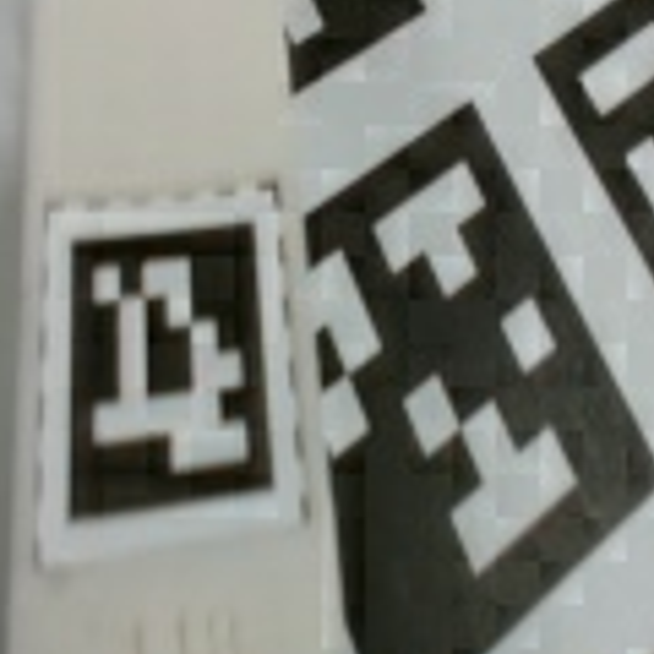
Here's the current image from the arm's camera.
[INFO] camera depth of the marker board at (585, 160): 5.6 inches.
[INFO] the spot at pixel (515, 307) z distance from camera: 5.1 inches.
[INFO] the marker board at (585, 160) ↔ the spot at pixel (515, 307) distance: 0.9 inches.
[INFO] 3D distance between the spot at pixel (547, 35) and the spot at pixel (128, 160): 3.3 inches.
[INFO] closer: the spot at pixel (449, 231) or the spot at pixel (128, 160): The spot at pixel (128, 160).
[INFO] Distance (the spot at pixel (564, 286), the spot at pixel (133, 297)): 2.7 inches.
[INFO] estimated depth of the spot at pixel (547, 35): 6.0 inches.
